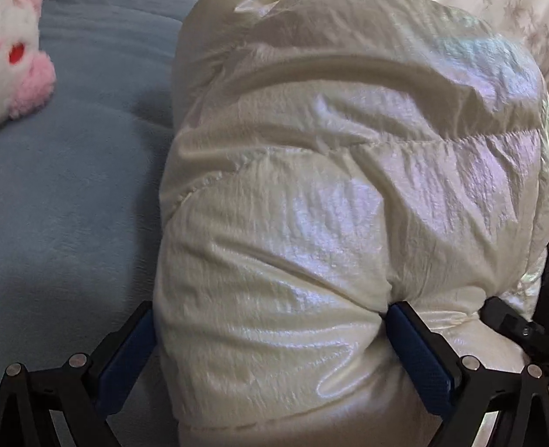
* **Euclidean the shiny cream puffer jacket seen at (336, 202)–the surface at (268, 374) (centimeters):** 5.7
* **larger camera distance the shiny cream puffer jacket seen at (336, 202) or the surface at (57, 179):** surface at (57, 179)
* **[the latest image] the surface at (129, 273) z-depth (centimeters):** 12.7
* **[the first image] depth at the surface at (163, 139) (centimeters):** 18.6
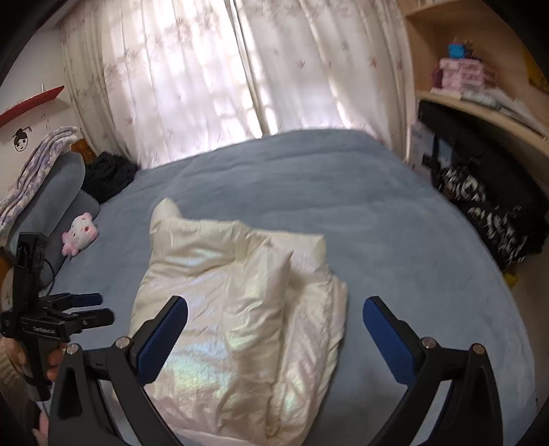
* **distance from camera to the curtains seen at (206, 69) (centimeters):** 88.1
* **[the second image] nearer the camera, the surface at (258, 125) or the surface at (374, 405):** surface at (374, 405)
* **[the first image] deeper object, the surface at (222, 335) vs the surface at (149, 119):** surface at (149, 119)
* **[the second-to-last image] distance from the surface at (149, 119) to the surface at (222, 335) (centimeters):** 18.1
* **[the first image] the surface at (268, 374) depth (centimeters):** 7.1
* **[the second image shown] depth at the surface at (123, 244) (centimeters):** 59.8
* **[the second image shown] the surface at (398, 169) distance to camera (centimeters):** 59.0
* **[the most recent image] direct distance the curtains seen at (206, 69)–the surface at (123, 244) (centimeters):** 103.9
